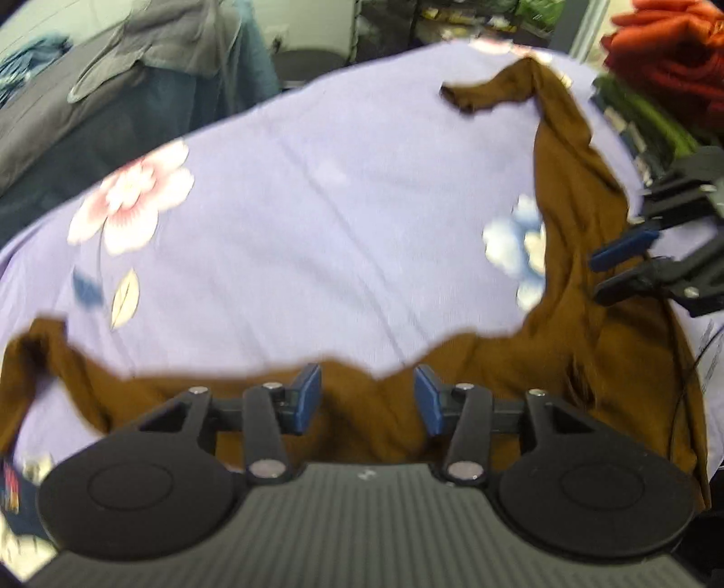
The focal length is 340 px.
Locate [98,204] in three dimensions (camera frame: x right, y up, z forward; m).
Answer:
(-0.289, 0.100, 0.272)

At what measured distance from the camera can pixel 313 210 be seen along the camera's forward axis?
280 millimetres

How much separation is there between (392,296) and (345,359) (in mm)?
59

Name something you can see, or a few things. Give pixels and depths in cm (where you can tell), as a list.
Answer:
- brown garment (566, 325)
- lilac flowered sheet (294, 225): 27.3 cm

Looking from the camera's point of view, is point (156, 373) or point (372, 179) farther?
point (372, 179)

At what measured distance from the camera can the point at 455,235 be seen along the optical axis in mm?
277

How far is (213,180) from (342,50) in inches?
47.30

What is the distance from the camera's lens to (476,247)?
10.72 inches

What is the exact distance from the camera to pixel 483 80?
1.194 ft

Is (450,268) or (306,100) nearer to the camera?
(450,268)

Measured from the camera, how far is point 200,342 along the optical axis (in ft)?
0.74

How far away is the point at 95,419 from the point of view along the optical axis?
144 millimetres

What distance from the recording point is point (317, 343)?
0.23 metres

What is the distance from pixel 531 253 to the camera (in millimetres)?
273

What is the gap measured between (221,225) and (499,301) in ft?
0.79

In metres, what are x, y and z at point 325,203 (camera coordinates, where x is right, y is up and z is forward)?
(-0.033, 0.080, 0.284)

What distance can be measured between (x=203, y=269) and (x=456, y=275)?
0.20 m

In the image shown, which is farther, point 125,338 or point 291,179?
point 291,179
